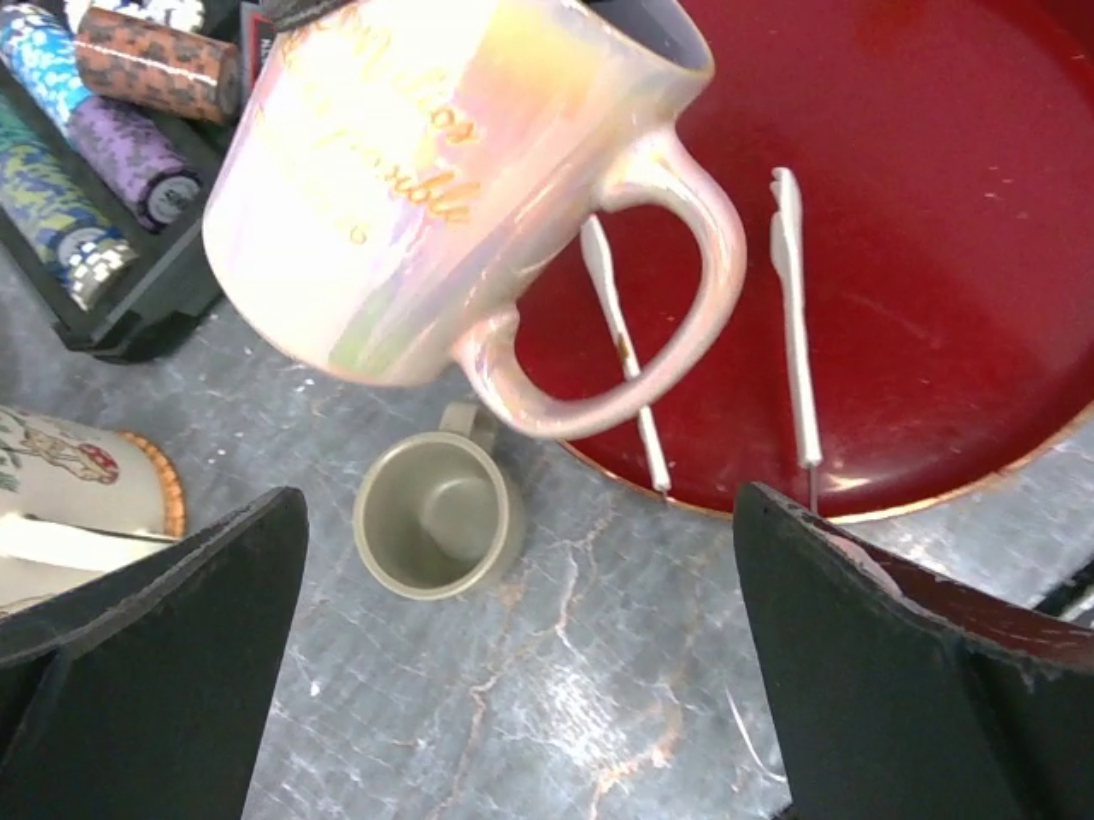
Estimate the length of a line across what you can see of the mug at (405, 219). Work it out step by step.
Physical span ≈ 13.1 cm
Endpoints: (204, 219), (739, 219)
Apparent span = 739 - 204 = 535 px
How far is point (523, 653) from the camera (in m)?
0.33
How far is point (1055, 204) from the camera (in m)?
0.31
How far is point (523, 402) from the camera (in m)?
0.20
